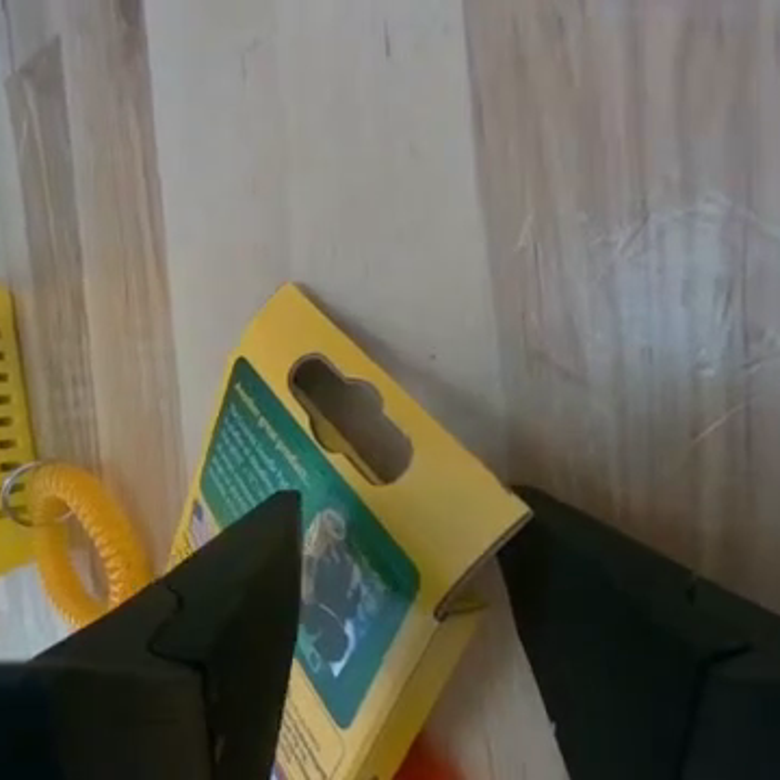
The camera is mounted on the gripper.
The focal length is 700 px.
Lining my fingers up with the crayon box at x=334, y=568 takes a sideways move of 1.2 cm to the left.
